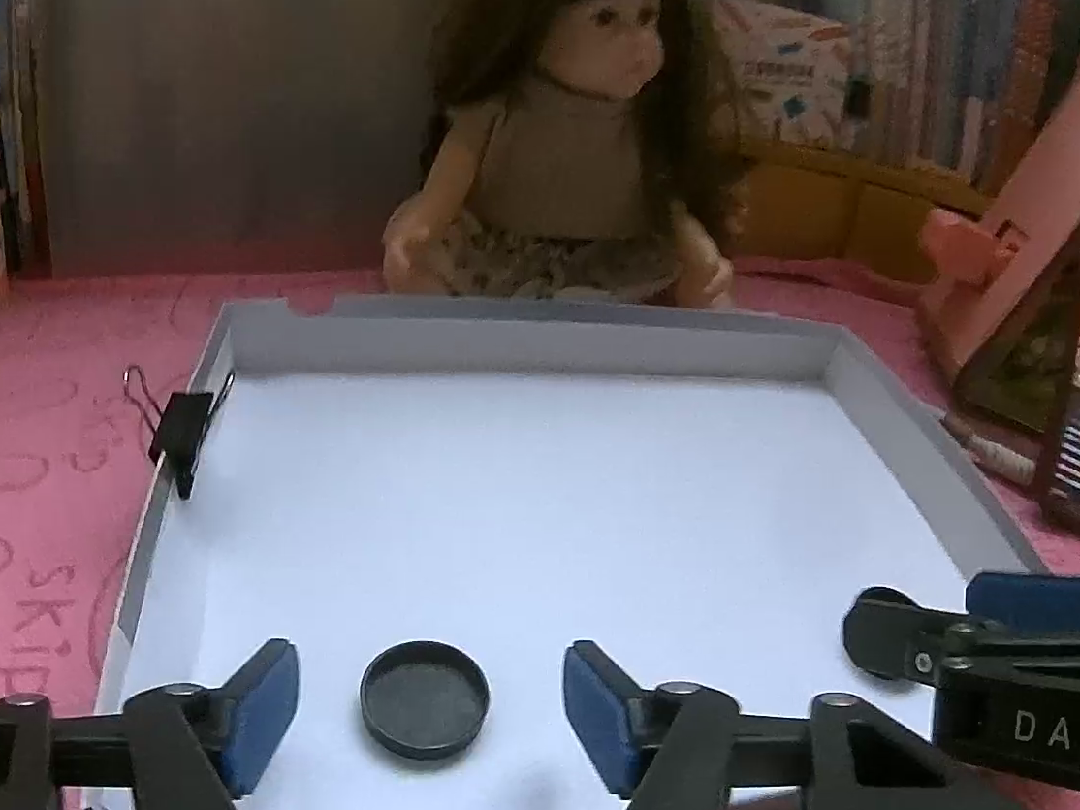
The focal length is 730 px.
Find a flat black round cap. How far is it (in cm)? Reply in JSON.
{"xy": [426, 710], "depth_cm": 18.4}
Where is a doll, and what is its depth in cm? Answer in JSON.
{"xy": [573, 150], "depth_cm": 33.9}
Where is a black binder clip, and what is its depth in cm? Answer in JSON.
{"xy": [184, 441], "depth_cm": 21.8}
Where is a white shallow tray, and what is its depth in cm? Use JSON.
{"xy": [537, 334], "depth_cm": 31.3}
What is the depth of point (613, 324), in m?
0.315
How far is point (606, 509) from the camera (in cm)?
25.6
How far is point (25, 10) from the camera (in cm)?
30.3
